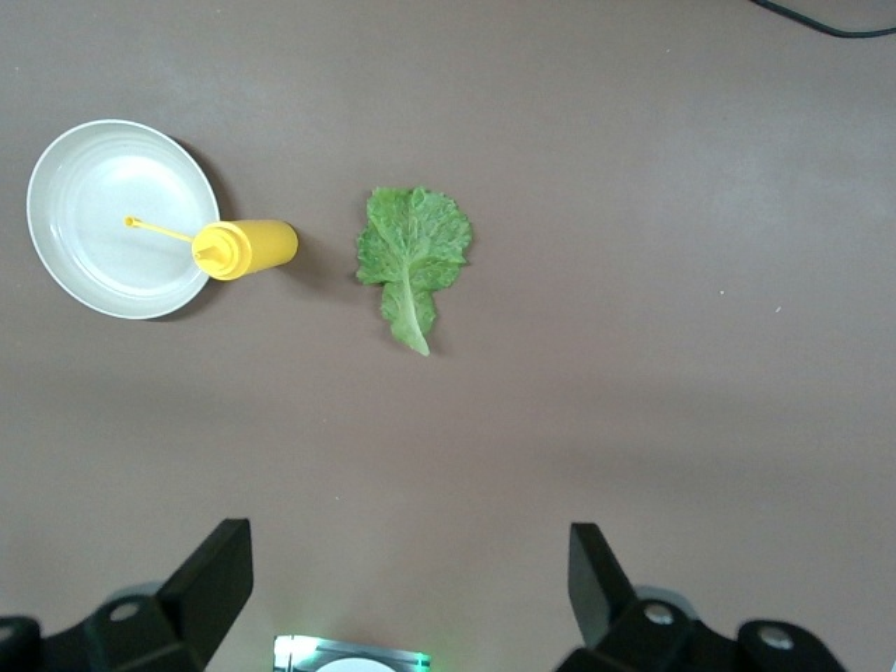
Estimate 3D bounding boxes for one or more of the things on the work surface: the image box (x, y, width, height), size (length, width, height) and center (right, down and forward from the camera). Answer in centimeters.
1. green lettuce leaf: [357, 186, 115, 170], [15.7, 10.9, 2.7], [-4.3, -7.4, 56.4] cm

